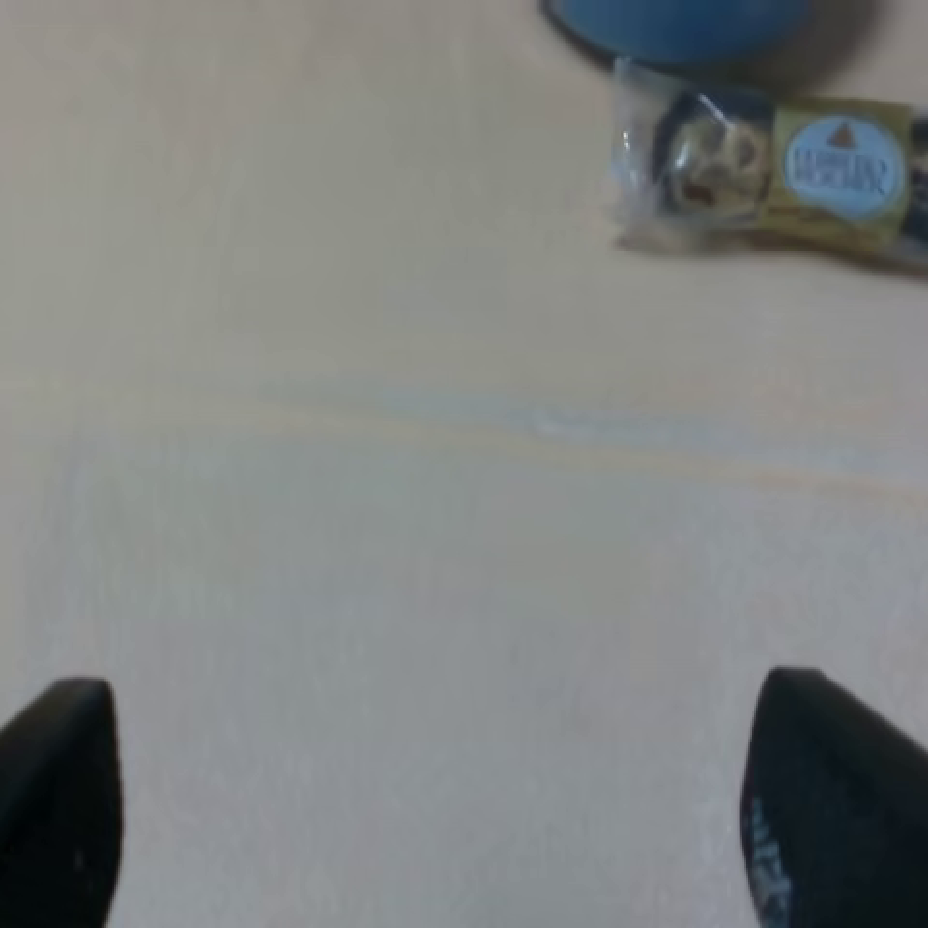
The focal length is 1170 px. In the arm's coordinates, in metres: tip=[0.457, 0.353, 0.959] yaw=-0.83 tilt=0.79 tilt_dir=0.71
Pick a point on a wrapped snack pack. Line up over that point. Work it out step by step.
Wrapped snack pack: at (818, 169)
Going straight down, the gripper lands at: (385, 871)
Offset right in the picture ≈ 0.111 m
Offset up in the picture ≈ 0.166 m
Picture right, in the arm's axes = (cos(yaw), sin(yaw)) = (cos(-0.83), sin(-0.83)) = (0.675, -0.738)
Picture up, in the arm's axes = (-sin(yaw), cos(yaw)) = (0.738, 0.675)
Move = offset right × picture right + offset up × picture up = 0.111 × (0.675, -0.738) + 0.166 × (0.738, 0.675) = (0.197, 0.030) m
New position = tip + move = (0.457, 0.353) + (0.197, 0.030) = (0.654, 0.383) m
Length of the move = √(0.197² + 0.030²) = 0.199 m
Lined up before the move (within 0.02 m)? 0.199 ≥ 0.02, so no
